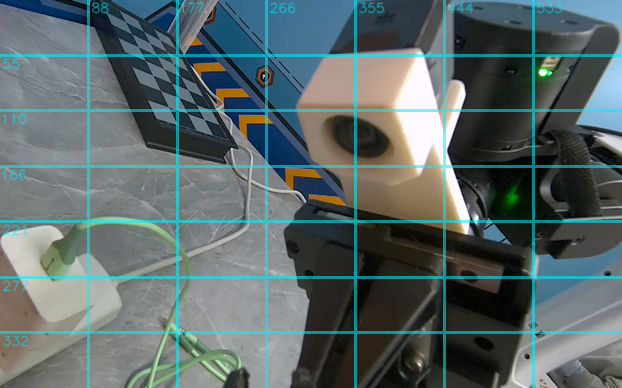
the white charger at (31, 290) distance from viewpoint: 15 cm
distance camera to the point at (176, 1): 69 cm
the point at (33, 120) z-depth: 31 cm
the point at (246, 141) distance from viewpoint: 70 cm
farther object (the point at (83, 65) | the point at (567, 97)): the point at (83, 65)
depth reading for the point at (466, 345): 14 cm
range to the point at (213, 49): 75 cm
